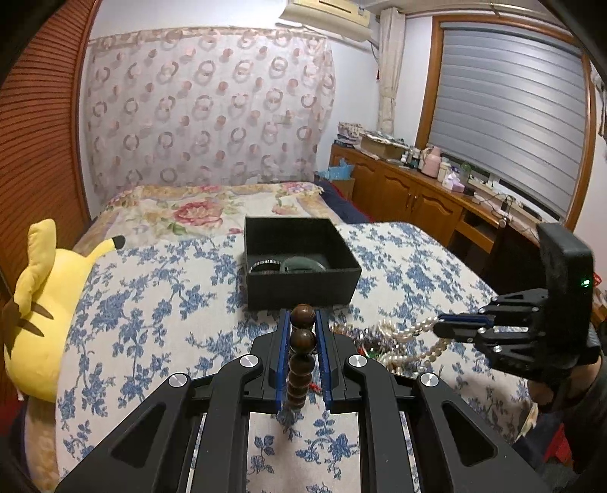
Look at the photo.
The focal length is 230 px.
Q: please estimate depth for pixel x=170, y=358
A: Roughly 18.8 cm from the viewpoint.
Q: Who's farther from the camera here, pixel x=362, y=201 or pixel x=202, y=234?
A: I think pixel x=362, y=201.
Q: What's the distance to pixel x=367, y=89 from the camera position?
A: It's roughly 192.0 cm from the lens.
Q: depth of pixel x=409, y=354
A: I'd say 23.2 cm.
